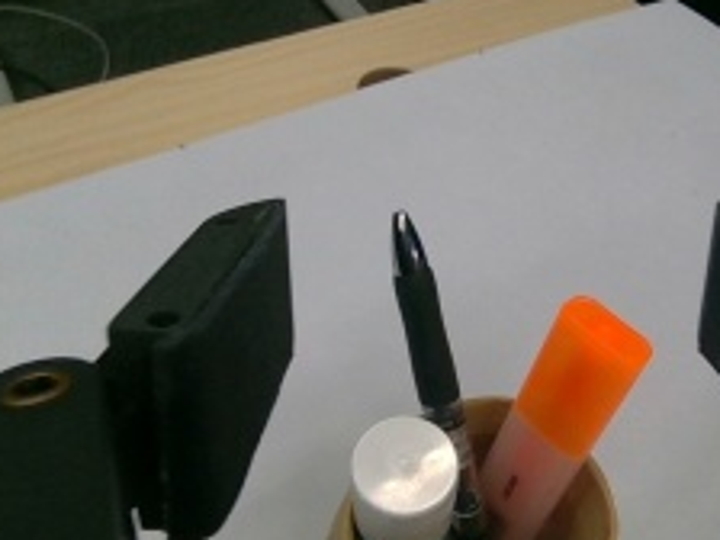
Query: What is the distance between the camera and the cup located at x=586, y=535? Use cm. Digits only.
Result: 20.1
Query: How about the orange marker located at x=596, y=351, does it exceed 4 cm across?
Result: No
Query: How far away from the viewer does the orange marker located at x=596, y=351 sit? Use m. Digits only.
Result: 0.166
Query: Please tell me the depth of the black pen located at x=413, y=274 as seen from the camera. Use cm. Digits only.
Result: 18.1
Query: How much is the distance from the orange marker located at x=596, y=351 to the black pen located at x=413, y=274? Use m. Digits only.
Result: 0.050
